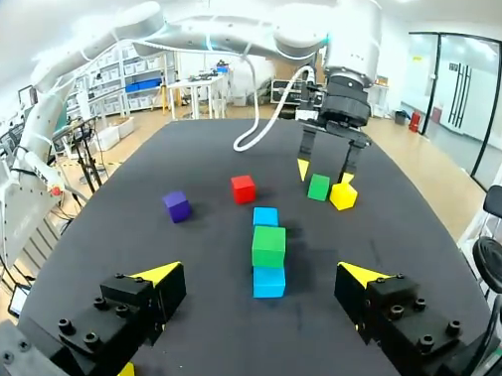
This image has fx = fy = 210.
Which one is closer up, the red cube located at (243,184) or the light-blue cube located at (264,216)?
the light-blue cube
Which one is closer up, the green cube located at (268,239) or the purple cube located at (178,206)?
the green cube
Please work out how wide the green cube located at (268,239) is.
approximately 1.1 in
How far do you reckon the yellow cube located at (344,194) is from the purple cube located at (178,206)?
approximately 9.6 in
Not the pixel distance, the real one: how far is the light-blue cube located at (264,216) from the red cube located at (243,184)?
approximately 3.1 in
